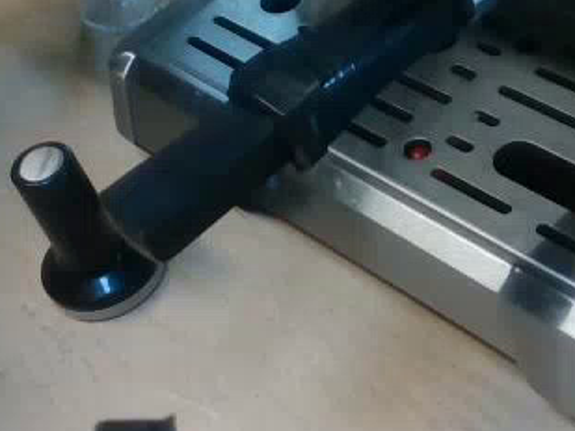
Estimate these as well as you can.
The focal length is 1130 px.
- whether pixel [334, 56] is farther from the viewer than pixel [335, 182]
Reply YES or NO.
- NO
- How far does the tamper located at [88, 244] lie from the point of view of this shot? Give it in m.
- The tamper located at [88, 244] sits about 0.469 m away.
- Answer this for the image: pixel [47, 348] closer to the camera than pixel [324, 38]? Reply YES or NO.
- NO
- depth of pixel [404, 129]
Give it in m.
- It's 0.431 m away.
